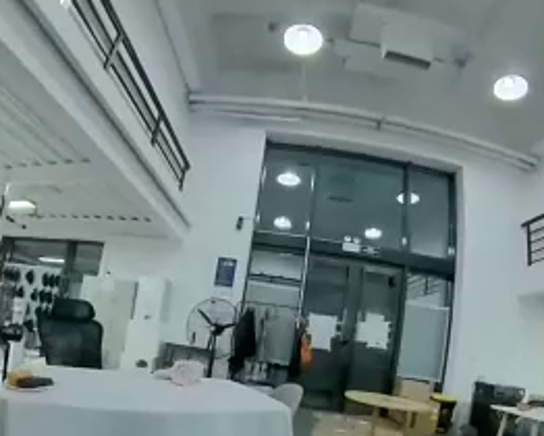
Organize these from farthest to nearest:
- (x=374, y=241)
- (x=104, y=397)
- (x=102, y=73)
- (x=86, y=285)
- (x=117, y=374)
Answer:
(x=374, y=241) → (x=86, y=285) → (x=102, y=73) → (x=117, y=374) → (x=104, y=397)

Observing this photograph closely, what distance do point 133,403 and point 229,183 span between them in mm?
4597

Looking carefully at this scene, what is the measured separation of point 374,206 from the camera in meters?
5.543

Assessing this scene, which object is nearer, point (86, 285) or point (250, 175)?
point (86, 285)

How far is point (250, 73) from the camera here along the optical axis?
551.5 cm

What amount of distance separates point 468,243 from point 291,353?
3467 mm

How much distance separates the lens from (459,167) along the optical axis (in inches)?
217.79

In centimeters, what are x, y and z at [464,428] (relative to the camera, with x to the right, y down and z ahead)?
(290.3, 278.8, 347.5)

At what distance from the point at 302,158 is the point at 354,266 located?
2.128 meters

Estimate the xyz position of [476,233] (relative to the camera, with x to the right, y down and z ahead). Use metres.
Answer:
(3.469, 0.084, 5.021)

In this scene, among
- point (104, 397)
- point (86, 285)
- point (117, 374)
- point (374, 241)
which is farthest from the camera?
point (374, 241)

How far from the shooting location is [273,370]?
4338mm

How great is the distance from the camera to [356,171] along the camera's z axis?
5.789 meters

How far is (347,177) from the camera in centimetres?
573.0

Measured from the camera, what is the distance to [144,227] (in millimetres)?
4921

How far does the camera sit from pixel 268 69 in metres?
5.411

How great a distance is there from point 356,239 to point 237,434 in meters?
4.597

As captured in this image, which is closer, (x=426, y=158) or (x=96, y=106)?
(x=96, y=106)

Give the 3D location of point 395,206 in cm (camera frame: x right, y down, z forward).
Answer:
(216.5, -26.5, 556.9)

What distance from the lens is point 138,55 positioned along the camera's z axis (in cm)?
346.6

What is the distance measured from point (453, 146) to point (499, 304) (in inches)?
111.25

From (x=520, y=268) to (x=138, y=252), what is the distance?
21.334 feet

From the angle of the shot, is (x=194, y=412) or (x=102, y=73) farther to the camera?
(x=102, y=73)
